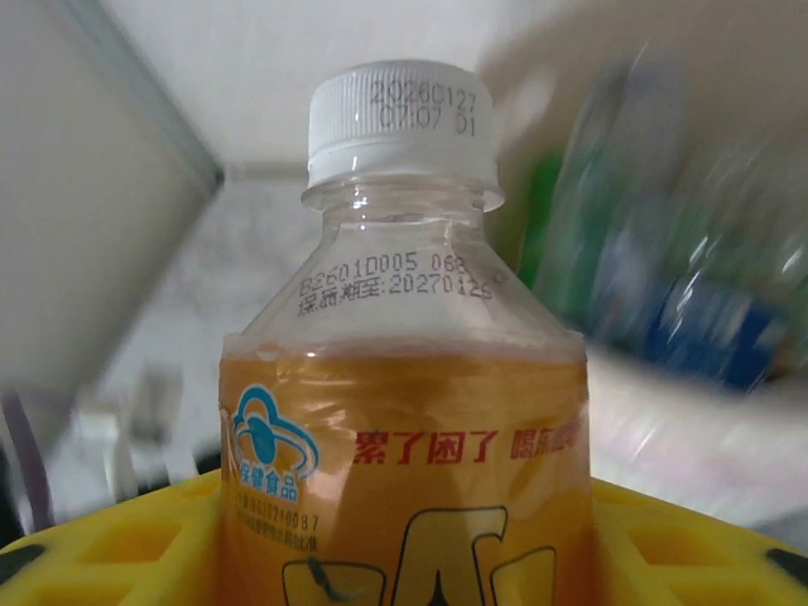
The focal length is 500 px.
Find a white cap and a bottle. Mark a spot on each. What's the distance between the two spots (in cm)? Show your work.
White cap: at (385, 116), depth ≈ 7.7 cm
Bottle: at (402, 397), depth ≈ 5.8 cm
Difference across the image ≈ 4.0 cm
Depth difference = 7.7 - 5.8 = 1.9 cm
Straight-line distance = √(difference across the image² + depth difference²) = √(4.0² + 1.9²) = 4.4 cm
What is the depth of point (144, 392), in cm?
61.0
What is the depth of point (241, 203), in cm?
77.1
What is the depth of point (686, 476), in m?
0.16
